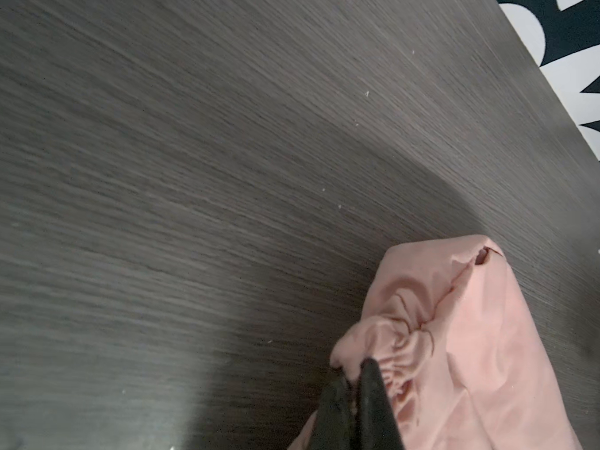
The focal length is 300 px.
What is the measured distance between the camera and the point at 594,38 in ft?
0.823

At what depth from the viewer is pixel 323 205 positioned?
0.182 meters

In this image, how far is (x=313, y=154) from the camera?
17.7 cm

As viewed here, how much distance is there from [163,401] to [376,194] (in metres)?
0.156

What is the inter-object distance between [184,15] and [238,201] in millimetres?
84

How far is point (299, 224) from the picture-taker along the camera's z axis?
0.577ft

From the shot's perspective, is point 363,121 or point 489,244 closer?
point 489,244

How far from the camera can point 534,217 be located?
285 mm

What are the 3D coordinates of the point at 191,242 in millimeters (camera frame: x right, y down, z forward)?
(-50, 7, 154)

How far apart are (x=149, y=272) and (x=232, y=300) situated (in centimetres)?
4.0

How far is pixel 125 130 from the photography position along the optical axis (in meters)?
0.141

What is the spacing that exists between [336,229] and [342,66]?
0.096 meters

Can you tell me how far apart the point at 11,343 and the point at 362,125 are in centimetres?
18.8

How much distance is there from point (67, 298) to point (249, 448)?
0.113m

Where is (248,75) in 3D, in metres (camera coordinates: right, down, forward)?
(-0.025, -0.073, 0.159)

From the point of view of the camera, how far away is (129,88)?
0.140 metres

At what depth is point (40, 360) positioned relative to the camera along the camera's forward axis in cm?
13.6

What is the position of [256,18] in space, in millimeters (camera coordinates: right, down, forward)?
(-22, -102, 158)

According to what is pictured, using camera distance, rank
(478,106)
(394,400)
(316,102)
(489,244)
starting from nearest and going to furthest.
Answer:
(394,400) < (489,244) < (316,102) < (478,106)

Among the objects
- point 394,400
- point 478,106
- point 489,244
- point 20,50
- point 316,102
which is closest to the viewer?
point 394,400

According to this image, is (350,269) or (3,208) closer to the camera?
(3,208)

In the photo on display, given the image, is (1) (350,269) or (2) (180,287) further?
(1) (350,269)

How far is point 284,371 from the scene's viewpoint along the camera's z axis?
0.178 m
